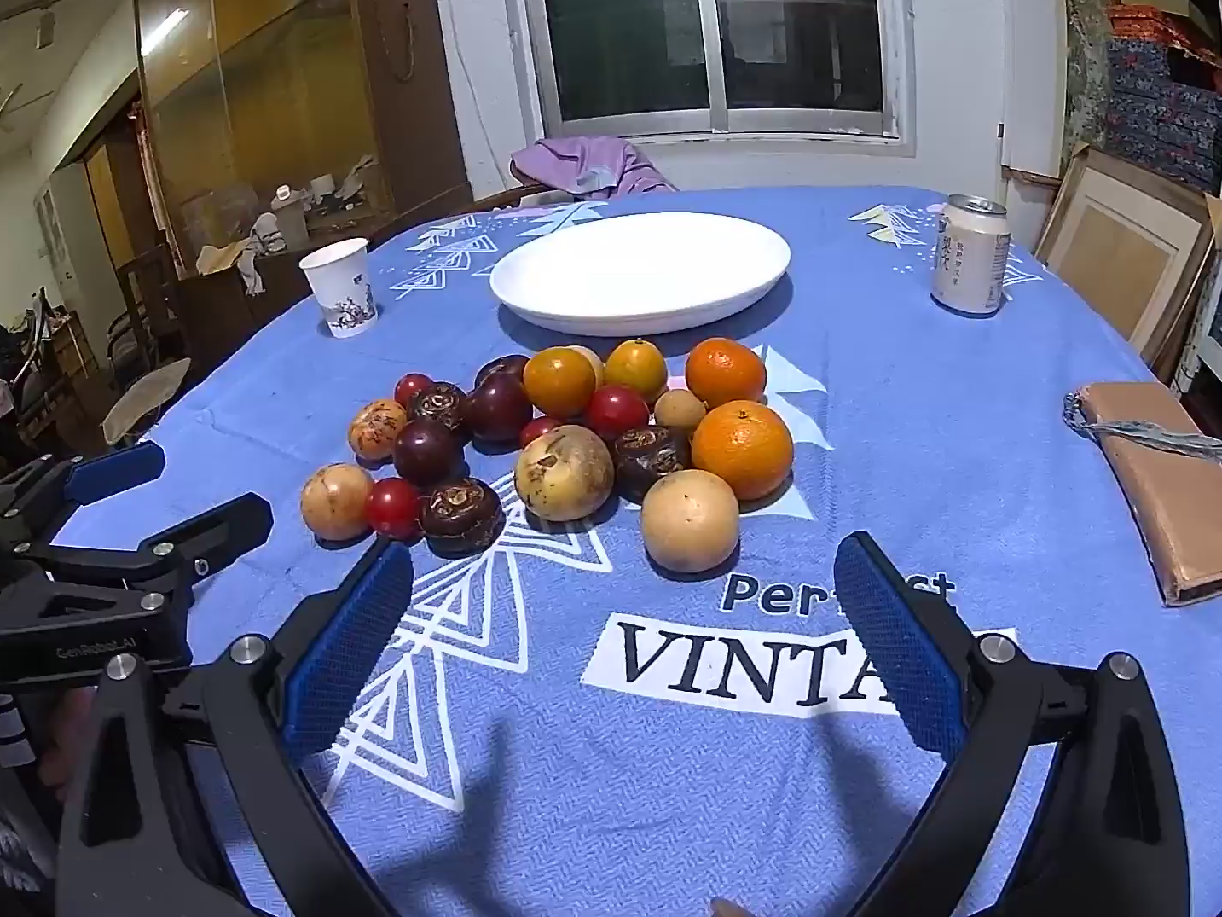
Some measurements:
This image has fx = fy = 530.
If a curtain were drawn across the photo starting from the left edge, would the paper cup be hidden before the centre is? yes
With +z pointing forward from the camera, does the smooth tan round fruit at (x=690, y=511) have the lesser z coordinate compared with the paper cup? yes
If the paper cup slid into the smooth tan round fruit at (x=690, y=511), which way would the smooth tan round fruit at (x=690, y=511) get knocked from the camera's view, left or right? right
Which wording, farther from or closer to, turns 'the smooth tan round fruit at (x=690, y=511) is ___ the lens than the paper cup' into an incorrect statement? farther from
